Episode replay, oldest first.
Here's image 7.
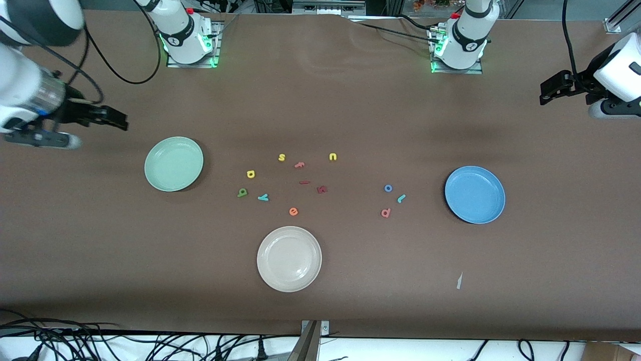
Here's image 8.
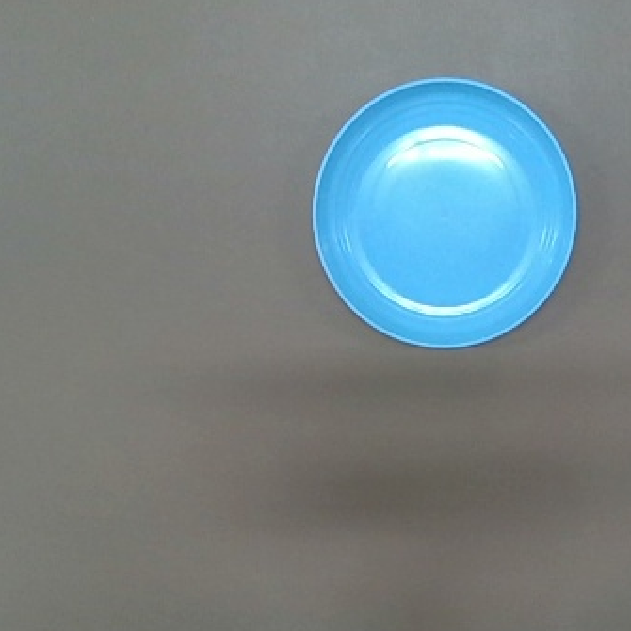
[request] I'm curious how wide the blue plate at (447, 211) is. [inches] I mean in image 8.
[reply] ~7.8 in
